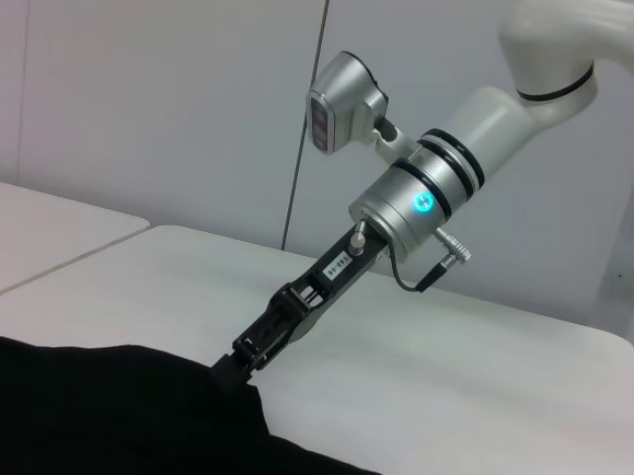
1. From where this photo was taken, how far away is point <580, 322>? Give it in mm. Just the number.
836
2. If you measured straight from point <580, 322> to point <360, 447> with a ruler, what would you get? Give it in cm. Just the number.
49.0
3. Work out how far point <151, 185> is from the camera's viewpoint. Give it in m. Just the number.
0.895
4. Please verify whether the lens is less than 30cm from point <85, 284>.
No.
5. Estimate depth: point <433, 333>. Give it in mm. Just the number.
677
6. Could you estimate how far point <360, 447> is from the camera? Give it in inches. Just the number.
17.6
